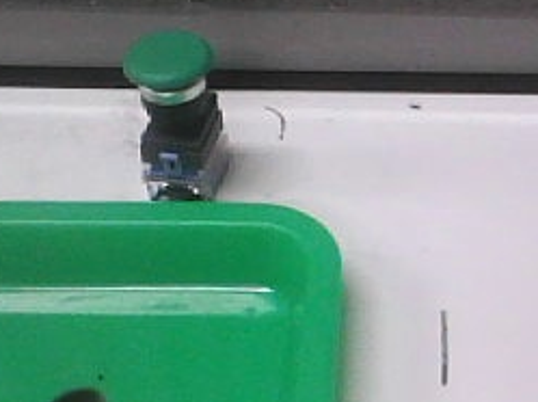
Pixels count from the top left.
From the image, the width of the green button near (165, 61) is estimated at 1.5in.
